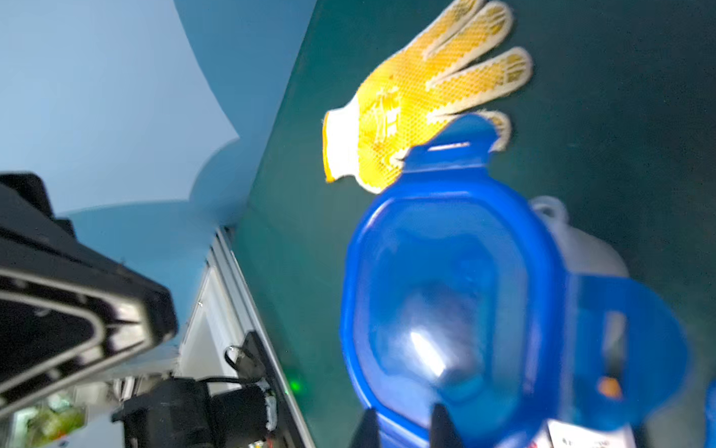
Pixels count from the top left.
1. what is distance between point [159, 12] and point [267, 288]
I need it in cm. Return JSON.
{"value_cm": 33.6}
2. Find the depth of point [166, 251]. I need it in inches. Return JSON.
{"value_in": 24.1}
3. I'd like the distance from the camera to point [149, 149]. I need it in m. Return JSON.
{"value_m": 0.511}
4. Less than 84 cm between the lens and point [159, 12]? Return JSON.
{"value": true}
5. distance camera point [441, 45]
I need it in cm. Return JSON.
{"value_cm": 29.7}
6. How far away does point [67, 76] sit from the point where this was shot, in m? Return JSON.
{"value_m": 0.433}
